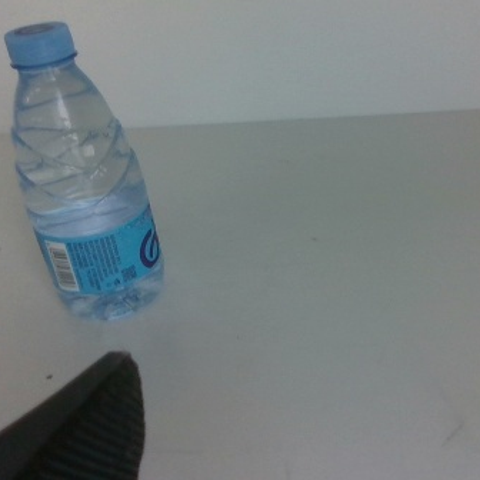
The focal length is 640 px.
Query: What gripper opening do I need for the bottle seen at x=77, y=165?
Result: Roughly 0.062m
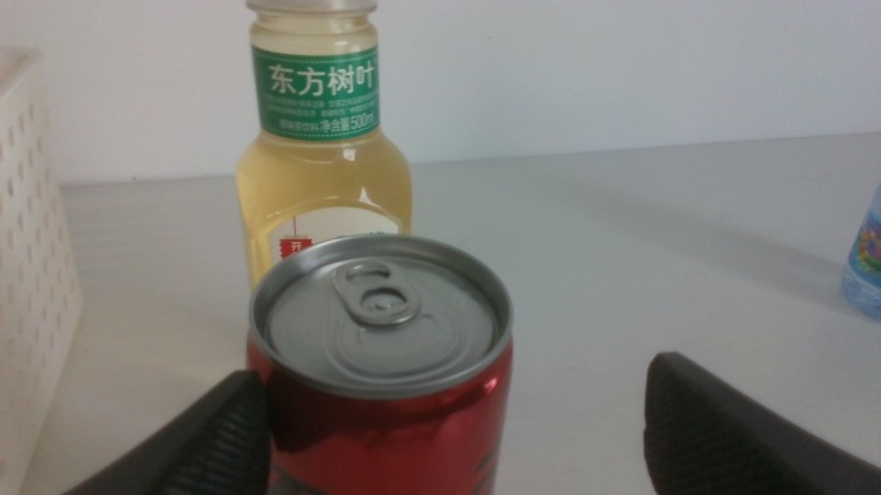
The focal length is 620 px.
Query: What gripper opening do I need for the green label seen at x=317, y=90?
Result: Roughly 0.025m
